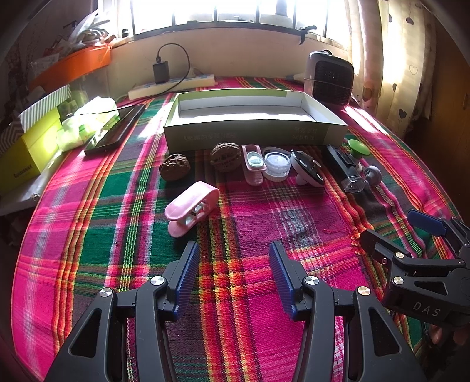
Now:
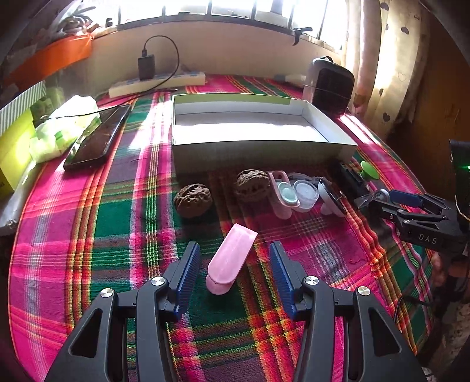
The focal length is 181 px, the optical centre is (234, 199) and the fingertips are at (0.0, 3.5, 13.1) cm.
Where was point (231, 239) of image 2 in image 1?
[190, 190]
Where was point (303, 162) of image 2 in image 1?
[287, 142]
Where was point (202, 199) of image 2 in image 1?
[179, 164]
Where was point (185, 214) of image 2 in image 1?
[167, 177]
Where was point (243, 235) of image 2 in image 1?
[201, 188]
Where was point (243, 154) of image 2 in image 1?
[223, 134]
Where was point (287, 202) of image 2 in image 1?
[252, 166]
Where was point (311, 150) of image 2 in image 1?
[295, 130]
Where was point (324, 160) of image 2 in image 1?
[311, 142]
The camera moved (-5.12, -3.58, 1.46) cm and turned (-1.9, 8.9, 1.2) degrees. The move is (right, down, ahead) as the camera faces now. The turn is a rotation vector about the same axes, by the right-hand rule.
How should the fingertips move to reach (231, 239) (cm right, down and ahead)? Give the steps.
In image 1: (190, 190)
Lens distortion: small
Without the rotation = (190, 190) rotated by (1.9, -8.9, -1.2) degrees = (158, 185)
Disparity in x = 158 - 231 = -73 px
Pixels from centre = 158 - 234 = -76 px
Depth = (focal length × move right - pixels from centre × move ahead) / disparity = (181 × (-5.12) - (-76) × 1.46) / (-73) = (-926.72 - (-110.96)) / (-73) = -815.76 / (-73) = 11.2 cm
Right of the camera = (x - centre x) × depth / focal length = (231 - 234) × 11.2 / 181 = -0.2 cm
Down from the camera = (y - centre y) × depth / focal length = (239 - 199) × 11.2 / 181 = 2.5 cm
From the fingertips = (right, down, depth) - fingertips = (-0.2, 2.5, 11.2) - (0.0, 3.5, 13.1) = (-0.2, -1.0, -1.9) cm
Between the fingers? maybe
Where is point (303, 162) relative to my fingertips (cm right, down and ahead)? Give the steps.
In image 1: (287, 142)
Lens distortion: small
Without the rotation = (287, 142) rotated by (1.9, -8.9, -1.2) degrees = (257, 136)
Disparity in x = 257 - 303 = -46 px
Pixels from centre = 257 - 234 = 23 px
Depth = (focal length × move right - pixels from centre × move ahead) / disparity = (181 × (-5.12) - 23 × 1.46) / (-46) = (-926.72 - 33.58) / (-46) = -960.3 / (-46) = 20.9 cm
Right of the camera ≈ 8.4 cm
Down from the camera ≈ -4.6 cm
From the fingertips = (right, down, depth) - fingertips = (8.4, -4.6, 20.9) - (0.0, 3.5, 13.1) = (8.4, -8.1, 7.8) cm
Between the fingers? no
